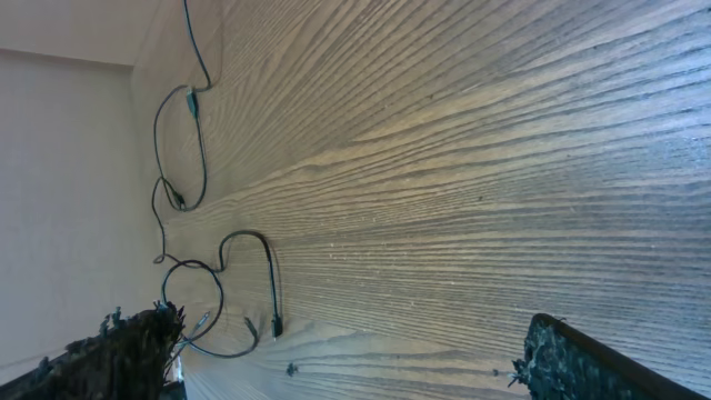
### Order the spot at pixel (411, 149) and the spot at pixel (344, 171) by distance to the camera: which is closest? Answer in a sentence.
Of the spot at pixel (411, 149) and the spot at pixel (344, 171), the one in front from the camera's view is the spot at pixel (411, 149).

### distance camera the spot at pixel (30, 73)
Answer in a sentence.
Looking through the camera, the spot at pixel (30, 73) is about 76.9 centimetres away.

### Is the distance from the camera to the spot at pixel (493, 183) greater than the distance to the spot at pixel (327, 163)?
No.

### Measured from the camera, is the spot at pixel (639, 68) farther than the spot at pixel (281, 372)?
No.

